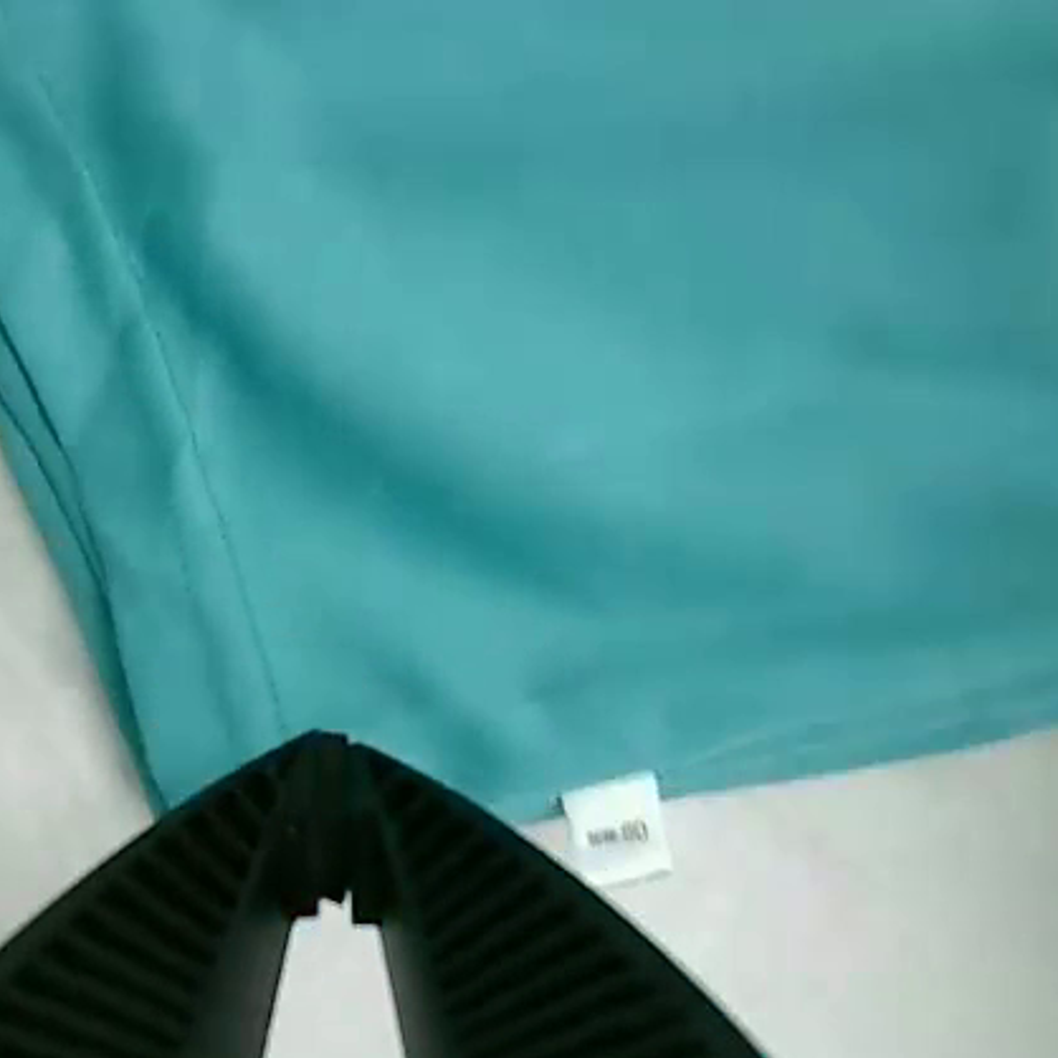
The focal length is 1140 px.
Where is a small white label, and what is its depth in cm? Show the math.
Pixel: (613, 833)
Endpoints: (571, 843), (662, 821)
Size in the image = sqrt((662 - 571)^2 + (843 - 821)^2) = 94 px
Physical size ≈ 1.5 cm
Depth = focal length * physical size / size in the image = 1140 * 1.5 / 94 = 18.2 cm
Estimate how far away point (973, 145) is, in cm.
15.3
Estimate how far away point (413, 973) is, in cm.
9.6
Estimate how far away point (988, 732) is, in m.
0.178
